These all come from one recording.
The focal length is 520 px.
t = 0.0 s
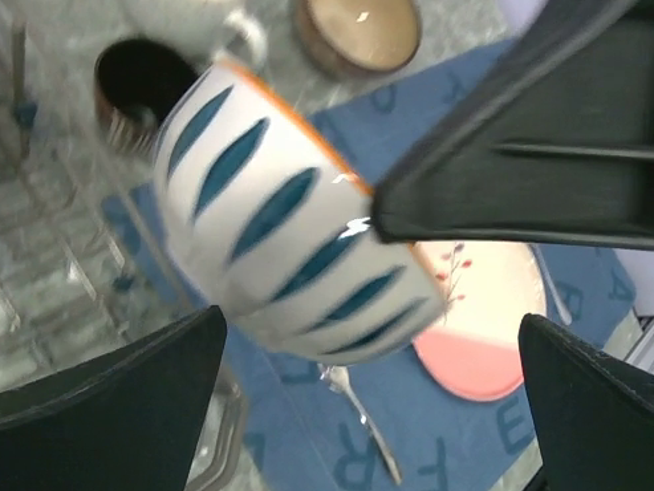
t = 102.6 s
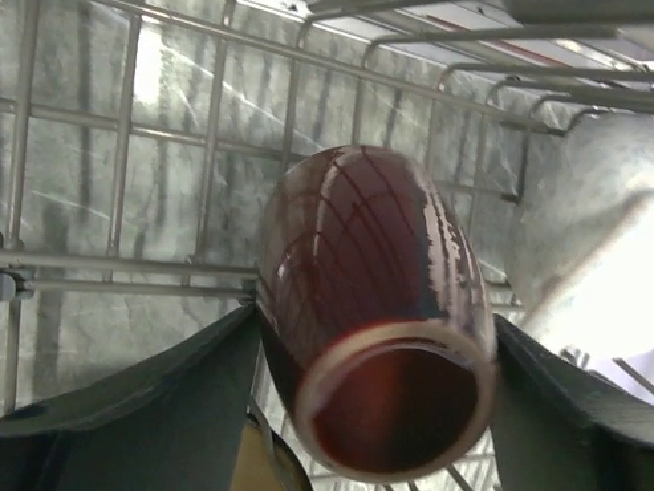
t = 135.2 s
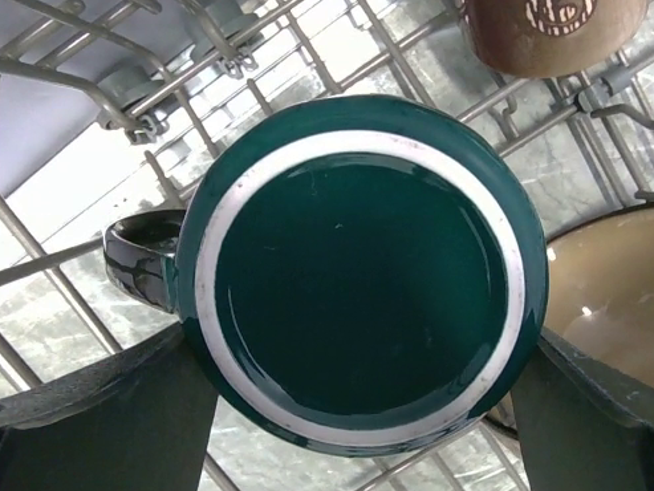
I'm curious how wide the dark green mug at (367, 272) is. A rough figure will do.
~0.08 meters.
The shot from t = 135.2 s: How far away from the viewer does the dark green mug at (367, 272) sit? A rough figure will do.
~0.12 meters.
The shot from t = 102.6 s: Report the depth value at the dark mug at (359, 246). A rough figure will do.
~0.12 meters.
